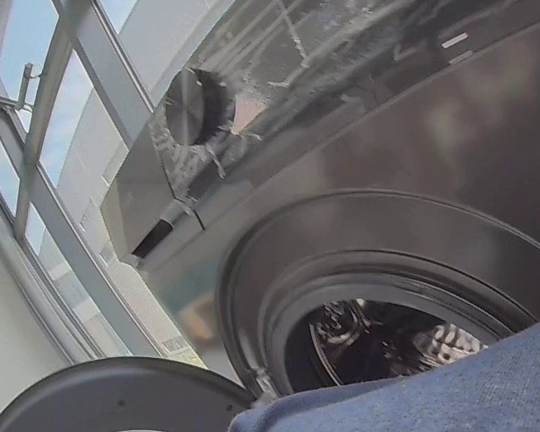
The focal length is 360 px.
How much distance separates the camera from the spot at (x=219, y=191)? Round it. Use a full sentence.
From the lens, the spot at (x=219, y=191) is about 32 cm away.
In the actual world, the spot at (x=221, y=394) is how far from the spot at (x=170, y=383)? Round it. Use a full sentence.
The Euclidean distance from the spot at (x=221, y=394) to the spot at (x=170, y=383) measures 6 cm.
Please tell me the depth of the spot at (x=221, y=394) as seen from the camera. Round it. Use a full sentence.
The distance from the camera to the spot at (x=221, y=394) is 41 cm.
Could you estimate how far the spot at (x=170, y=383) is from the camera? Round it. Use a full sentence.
The image puts the spot at (x=170, y=383) at a depth of 40 cm.
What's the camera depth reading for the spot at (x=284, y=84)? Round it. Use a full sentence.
The camera's distance to the spot at (x=284, y=84) comes out to 24 cm.
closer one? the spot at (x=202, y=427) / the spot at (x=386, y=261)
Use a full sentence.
In the comparison between the spot at (x=202, y=427) and the spot at (x=386, y=261), the closer to the camera is the spot at (x=386, y=261).
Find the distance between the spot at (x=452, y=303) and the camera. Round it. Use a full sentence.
Relative to the camera, the spot at (x=452, y=303) sits at a depth of 23 cm.
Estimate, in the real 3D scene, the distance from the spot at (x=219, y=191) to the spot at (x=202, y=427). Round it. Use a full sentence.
The direct distance between the spot at (x=219, y=191) and the spot at (x=202, y=427) works out to 28 cm.
